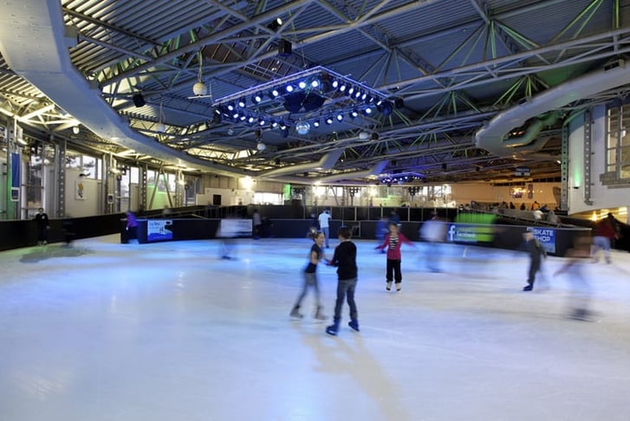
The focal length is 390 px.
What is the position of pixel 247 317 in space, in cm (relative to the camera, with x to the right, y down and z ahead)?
(-100, 158, 570)

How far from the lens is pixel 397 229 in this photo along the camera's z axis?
307 inches

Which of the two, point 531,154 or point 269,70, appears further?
point 531,154

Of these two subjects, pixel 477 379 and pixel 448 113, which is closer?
pixel 477 379

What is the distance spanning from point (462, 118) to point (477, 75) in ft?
13.1

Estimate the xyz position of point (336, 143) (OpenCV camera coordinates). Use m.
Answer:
(1.16, -3.61, 20.77)

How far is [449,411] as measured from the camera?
10.1ft

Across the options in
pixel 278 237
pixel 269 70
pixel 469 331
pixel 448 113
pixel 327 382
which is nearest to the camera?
pixel 327 382

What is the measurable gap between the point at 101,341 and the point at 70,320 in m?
1.20

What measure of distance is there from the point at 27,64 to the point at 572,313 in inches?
409

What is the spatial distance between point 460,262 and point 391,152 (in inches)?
525

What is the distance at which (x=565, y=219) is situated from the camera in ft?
54.5

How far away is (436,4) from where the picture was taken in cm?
808

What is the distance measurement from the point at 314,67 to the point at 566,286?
7.95 m

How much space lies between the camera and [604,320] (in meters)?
5.68

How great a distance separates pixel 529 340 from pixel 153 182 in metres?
30.8

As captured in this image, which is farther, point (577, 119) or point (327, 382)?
point (577, 119)

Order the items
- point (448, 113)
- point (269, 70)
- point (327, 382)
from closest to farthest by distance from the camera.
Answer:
point (327, 382), point (269, 70), point (448, 113)

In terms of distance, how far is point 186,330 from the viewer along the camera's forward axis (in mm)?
5078

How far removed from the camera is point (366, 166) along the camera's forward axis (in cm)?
3067

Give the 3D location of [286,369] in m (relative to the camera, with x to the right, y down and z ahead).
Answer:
(-0.29, 1.59, 3.87)

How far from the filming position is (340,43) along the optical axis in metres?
9.99

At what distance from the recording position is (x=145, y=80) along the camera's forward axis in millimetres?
11820
